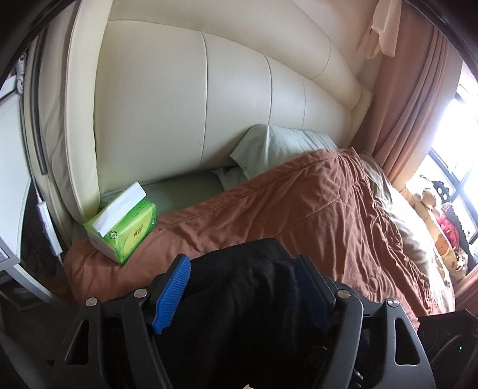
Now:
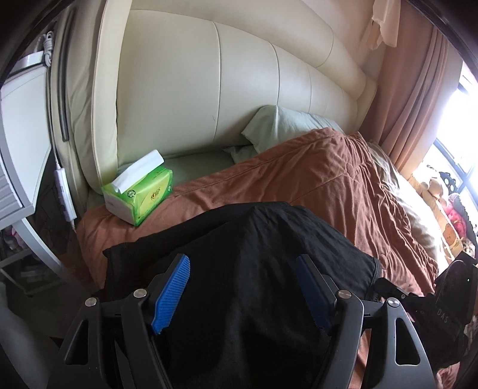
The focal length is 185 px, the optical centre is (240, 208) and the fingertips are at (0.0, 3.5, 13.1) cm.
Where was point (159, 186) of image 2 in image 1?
[141, 222]
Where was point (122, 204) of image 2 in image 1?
[105, 244]
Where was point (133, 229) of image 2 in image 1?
[119, 268]
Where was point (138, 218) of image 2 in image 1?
[122, 258]
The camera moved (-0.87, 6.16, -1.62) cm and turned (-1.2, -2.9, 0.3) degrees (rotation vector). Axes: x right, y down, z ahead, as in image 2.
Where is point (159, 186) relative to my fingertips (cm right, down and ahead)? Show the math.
In image 1: (141, 222)
Lens distortion: too large to triangulate
Estimated depth ≈ 32.3 cm
Right of the camera ≈ -15.3 cm
Down from the camera ≈ -4.0 cm
Offset = (right, down, depth) - fingertips = (-15.3, -4.0, 32.3) - (0.0, 3.5, 13.1) = (-15.3, -7.5, 19.2) cm
Between the fingers? no
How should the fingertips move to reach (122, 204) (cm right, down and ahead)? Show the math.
In image 1: (105, 244)
Lens distortion: too large to triangulate
Estimated depth ≈ 26.7 cm
Right of the camera ≈ -20.1 cm
Down from the camera ≈ -0.7 cm
Offset = (right, down, depth) - fingertips = (-20.1, -0.7, 26.7) - (0.0, 3.5, 13.1) = (-20.1, -4.2, 13.6) cm
Between the fingers? no
